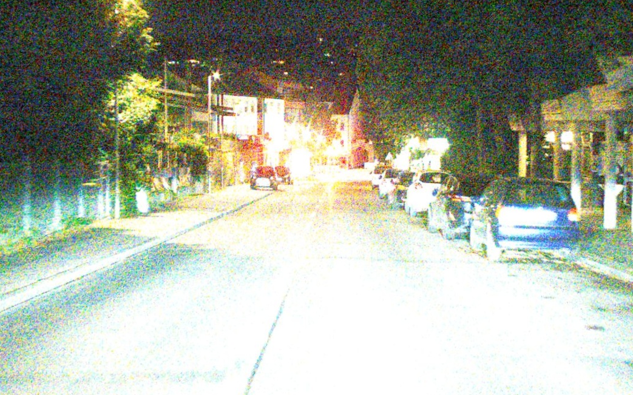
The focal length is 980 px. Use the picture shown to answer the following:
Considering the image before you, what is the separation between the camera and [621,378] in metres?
7.25

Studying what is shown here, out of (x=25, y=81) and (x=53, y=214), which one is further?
(x=53, y=214)

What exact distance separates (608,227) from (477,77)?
13620 mm

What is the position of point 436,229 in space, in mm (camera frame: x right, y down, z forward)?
(3012, 756, 24527)

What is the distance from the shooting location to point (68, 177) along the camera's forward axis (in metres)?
22.1

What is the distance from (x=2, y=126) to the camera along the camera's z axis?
1866cm

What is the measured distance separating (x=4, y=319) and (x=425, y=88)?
28.9m

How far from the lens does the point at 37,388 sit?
7.06 m

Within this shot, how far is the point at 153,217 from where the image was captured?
2801 centimetres

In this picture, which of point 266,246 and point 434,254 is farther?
point 266,246

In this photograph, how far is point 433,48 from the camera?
35.7m

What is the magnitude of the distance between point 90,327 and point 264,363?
9.00 ft

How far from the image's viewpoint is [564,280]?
1359cm

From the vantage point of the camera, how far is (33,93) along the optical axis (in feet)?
61.0

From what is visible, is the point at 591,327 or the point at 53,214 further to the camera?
the point at 53,214

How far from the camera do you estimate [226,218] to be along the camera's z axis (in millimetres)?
30205

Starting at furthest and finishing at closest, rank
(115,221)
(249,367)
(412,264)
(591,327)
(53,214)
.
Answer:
(115,221), (53,214), (412,264), (591,327), (249,367)

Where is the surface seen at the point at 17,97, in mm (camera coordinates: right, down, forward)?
(-5702, -1818, 18954)

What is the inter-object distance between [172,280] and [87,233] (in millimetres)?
8618

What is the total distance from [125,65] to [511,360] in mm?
17871

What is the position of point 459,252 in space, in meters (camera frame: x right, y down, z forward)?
(2.63, 0.96, 17.89)

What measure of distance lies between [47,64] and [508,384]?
12.5 metres

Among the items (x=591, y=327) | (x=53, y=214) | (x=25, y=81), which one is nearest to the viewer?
(x=591, y=327)
